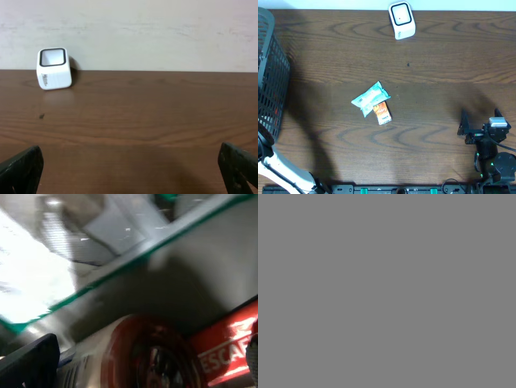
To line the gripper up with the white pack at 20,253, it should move 5.5 cm to the left and 4.0 cm up.
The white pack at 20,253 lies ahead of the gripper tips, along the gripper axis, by 1.3 cm.
